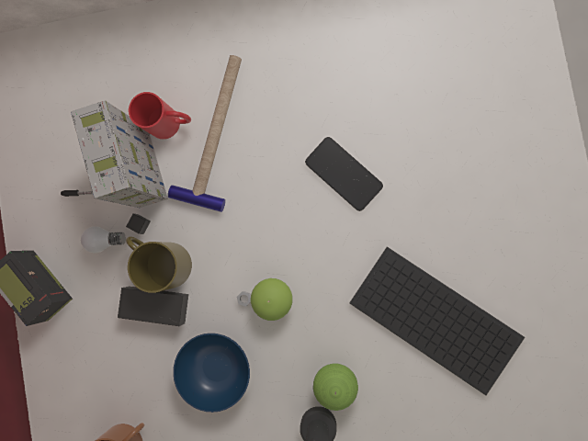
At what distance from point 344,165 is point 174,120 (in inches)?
13.42

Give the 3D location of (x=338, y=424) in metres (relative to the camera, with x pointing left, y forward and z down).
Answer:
(-0.085, 1.012, 0.389)

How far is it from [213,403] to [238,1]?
0.792m

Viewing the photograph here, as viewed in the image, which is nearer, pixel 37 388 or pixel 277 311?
pixel 277 311

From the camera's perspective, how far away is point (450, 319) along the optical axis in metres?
0.990

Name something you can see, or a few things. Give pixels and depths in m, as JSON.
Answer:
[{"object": "cube", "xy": [138, 223], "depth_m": 1.032}, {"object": "phone", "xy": [344, 174], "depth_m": 1.029}, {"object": "mug", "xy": [122, 433], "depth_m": 1.000}, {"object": "bulb", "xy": [100, 239], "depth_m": 1.021}]

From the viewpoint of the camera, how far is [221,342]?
3.355 ft

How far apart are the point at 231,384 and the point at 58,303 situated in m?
0.367

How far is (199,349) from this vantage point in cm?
102.8

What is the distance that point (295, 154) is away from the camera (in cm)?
104.6

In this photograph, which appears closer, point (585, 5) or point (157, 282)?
point (157, 282)

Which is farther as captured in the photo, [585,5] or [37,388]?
[585,5]

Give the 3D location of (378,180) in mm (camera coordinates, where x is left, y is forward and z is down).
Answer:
(-162, 1023, -77)

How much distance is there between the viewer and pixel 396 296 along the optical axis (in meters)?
1.003

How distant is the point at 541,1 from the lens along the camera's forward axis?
3.365 feet

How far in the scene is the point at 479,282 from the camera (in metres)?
1.006

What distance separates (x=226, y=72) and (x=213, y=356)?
55.6 centimetres

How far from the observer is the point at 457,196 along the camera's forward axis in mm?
1018
